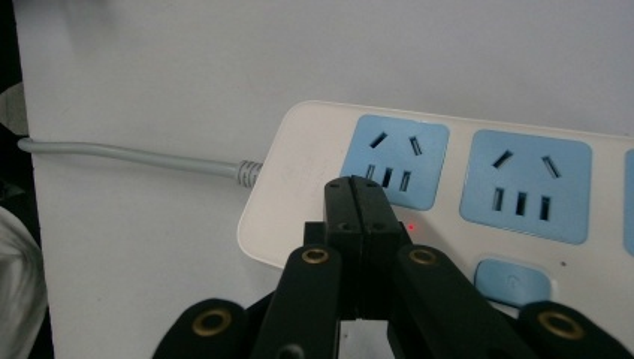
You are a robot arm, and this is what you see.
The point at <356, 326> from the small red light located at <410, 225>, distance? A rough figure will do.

about 0.04 m

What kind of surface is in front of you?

It is a plain, light grey or white flat surface, like a tabletop.

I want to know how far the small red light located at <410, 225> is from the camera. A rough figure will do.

about 0.10 m

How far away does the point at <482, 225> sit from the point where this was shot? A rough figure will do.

about 0.10 m

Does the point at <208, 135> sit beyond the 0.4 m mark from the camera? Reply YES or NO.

NO

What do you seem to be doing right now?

I seem to be reaching toward a power strip with my gripper closed.

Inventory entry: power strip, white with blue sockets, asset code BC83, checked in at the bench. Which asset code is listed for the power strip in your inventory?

BC83

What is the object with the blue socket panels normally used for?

Powering several electrical devices

